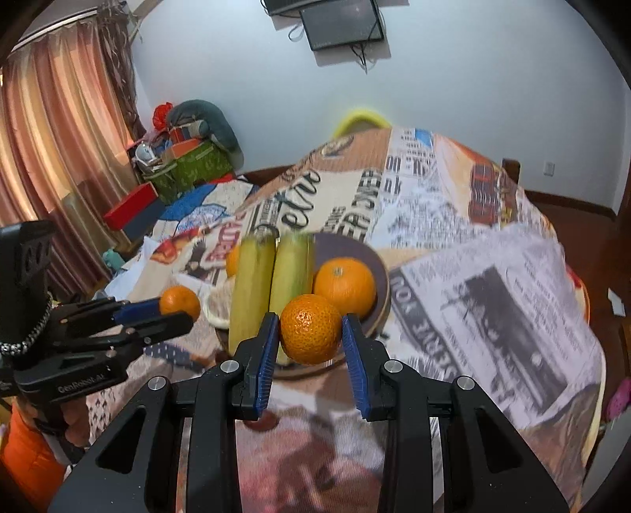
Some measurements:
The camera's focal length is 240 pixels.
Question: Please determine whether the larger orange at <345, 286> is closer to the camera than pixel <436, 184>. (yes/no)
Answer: yes

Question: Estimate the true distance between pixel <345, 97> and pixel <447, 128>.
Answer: 60.2 cm

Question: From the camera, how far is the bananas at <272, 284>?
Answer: 20.8 cm

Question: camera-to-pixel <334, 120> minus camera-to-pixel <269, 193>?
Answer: 67.2 cm

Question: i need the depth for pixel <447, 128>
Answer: 105.0 cm

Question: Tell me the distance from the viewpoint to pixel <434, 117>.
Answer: 104.3 cm

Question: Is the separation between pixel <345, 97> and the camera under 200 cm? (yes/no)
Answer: yes

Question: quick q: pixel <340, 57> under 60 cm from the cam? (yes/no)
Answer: no

